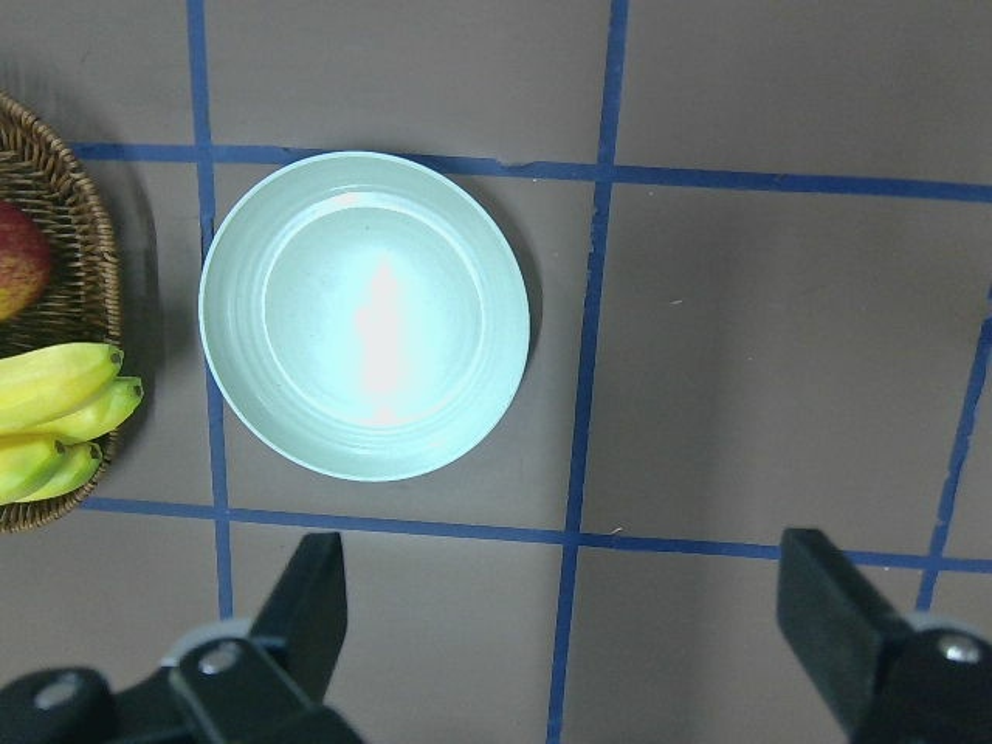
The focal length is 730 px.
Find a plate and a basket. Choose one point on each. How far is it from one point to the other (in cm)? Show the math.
Plate: pixel (366, 321), depth ≈ 44.5 cm
Basket: pixel (42, 179), depth ≈ 43.1 cm
Gap in the image plane ≈ 20.8 cm
Depth gap = 44.5 - 43.1 = 1.4 cm
Distance = sqrt(gap in the image plane^2 + depth gap^2) = sqrt(20.8^2 + 1.4^2) = 20.8 cm
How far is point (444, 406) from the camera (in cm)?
45.3
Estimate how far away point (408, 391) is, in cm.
45.5
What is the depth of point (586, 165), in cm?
42.2
